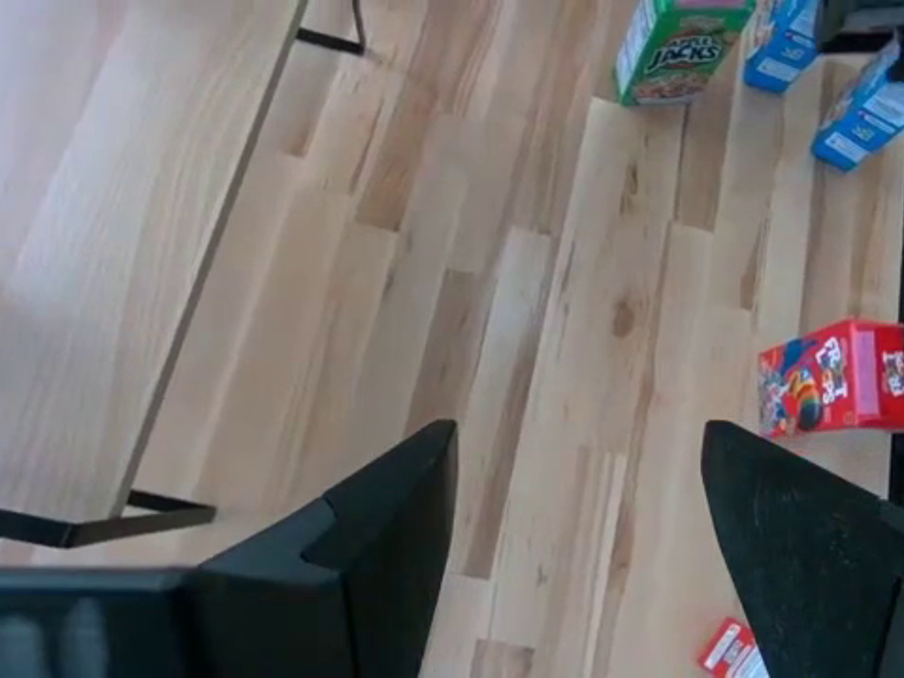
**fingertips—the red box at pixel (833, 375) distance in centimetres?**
36.8cm

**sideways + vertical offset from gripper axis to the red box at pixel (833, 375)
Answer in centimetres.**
19.7cm right, 10.9cm down

